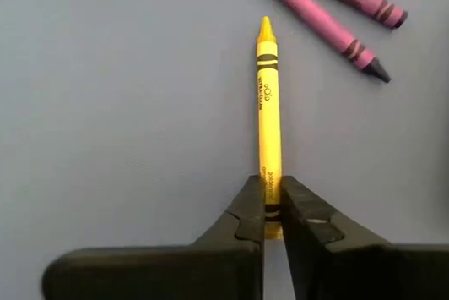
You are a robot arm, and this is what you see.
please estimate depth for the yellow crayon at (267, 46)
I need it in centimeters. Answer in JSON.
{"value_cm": 11.2}
